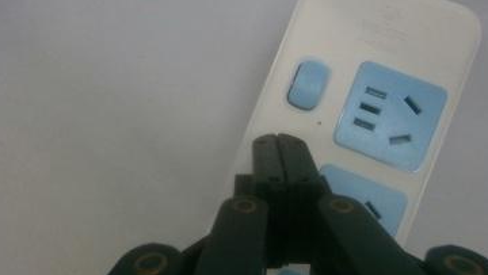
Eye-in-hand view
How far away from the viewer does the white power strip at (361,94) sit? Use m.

Somewhere near 0.113 m.

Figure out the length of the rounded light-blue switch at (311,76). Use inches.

My estimate is 0.7 in.

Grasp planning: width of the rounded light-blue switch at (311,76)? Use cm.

It measures about 1.2 cm.

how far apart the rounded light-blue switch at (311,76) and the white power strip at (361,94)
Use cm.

Just about 2.0 cm.

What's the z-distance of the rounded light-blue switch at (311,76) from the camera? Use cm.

11.3 cm.

